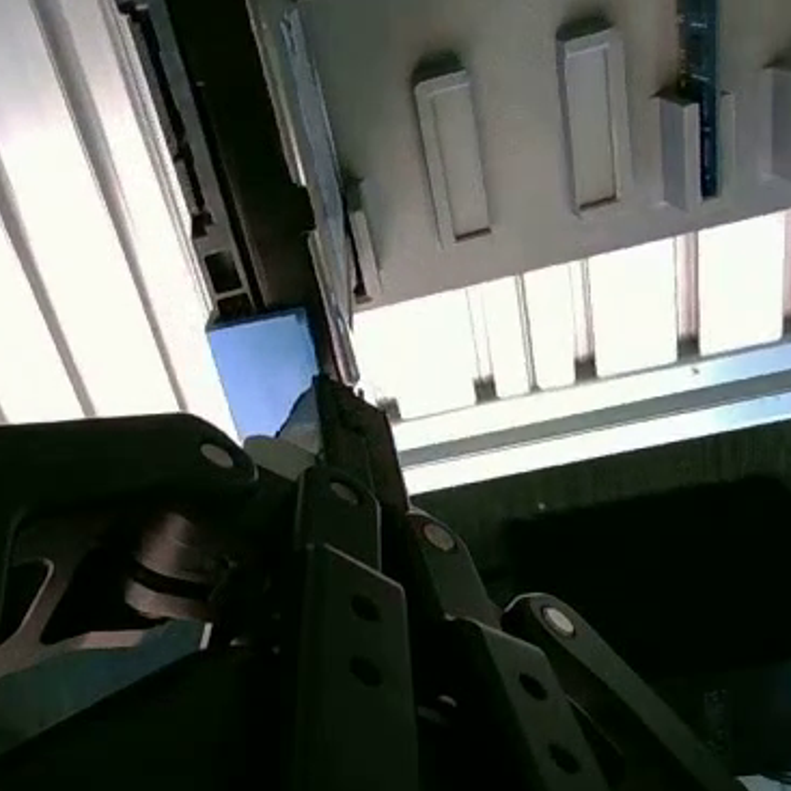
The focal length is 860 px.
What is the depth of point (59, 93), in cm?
29.2
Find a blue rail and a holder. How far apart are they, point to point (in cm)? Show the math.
Blue rail: at (270, 371), depth ≈ 17.2 cm
Holder: at (604, 113), depth ≈ 27.3 cm
Difference in the image plane ≈ 14.5 cm
Depth difference = 27.3 − 17.2 = 10.1 cm
Distance = √(difference in the image plane² + depth difference²) = √(14.5² + 10.1²) = 17.7 cm
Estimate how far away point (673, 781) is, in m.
0.10
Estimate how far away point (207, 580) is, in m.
0.12
